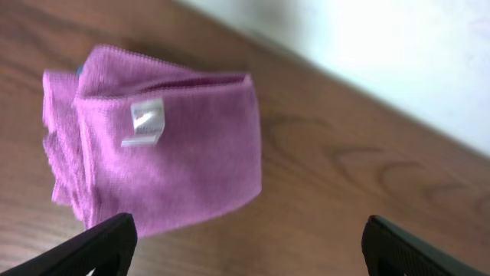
Q: In the image, does the small white tag at x=147, y=110 appear up or down from the cloth at x=178, y=181? Answer in JSON.
A: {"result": "up"}
Q: In this wrist camera shot, should the cloth at x=178, y=181 be moved to the right or to the left to line up with the gripper? Answer in JSON.
A: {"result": "right"}
Q: As pictured, are the gripper fingers to the right or the left of the small white tag at x=147, y=110? Answer in JSON.
A: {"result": "right"}
